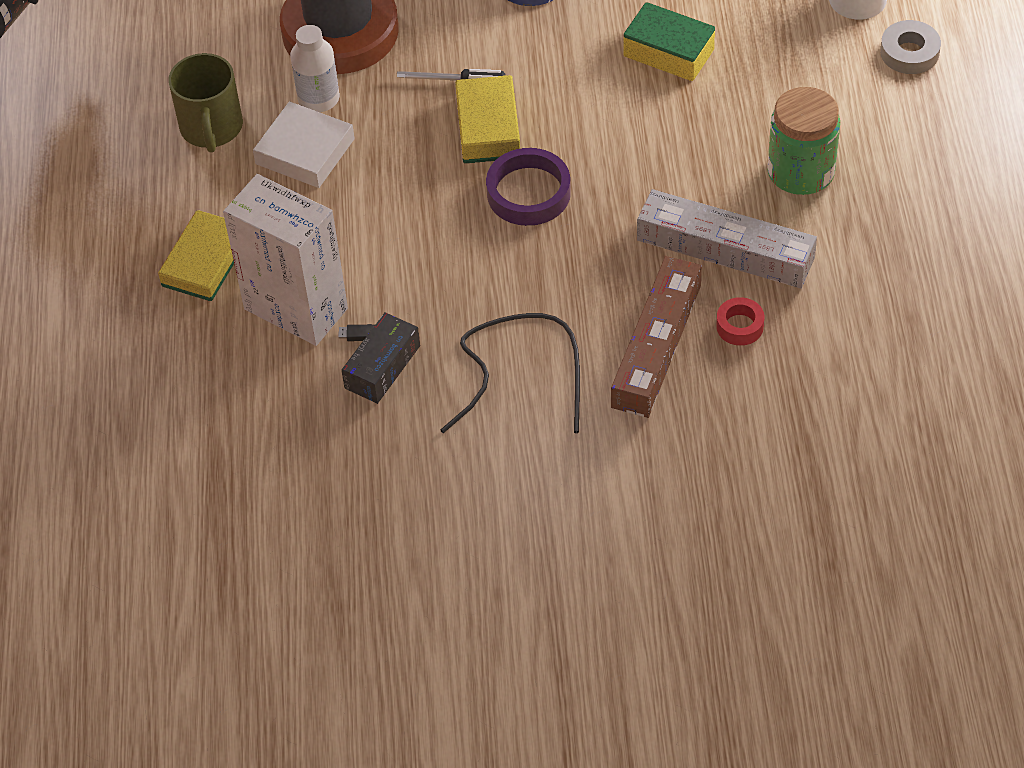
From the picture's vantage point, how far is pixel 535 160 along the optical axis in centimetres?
270.6

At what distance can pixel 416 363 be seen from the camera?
256.3cm

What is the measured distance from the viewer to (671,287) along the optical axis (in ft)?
8.402

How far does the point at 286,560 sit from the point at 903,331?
0.712 meters

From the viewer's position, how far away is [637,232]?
263.7 centimetres

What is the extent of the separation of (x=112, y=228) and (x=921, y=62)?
959mm

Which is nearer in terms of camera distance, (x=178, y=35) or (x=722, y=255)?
(x=722, y=255)

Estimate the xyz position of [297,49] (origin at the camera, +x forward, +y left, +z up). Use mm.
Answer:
(2720, 247, 385)

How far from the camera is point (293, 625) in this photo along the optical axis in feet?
7.805

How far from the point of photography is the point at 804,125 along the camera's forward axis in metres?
2.598

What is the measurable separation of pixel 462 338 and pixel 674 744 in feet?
1.756

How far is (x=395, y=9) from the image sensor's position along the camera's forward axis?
2.829 m

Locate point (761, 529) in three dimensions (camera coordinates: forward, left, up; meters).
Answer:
(2.423, -0.256, -0.149)

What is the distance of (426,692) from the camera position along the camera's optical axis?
7.640 ft

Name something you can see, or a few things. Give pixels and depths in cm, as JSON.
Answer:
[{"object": "sponge", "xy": [199, 258], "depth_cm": 262.8}]

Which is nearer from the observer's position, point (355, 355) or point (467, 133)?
point (355, 355)

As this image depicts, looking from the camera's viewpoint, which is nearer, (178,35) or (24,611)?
(24,611)

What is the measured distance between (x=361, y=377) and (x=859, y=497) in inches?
21.20
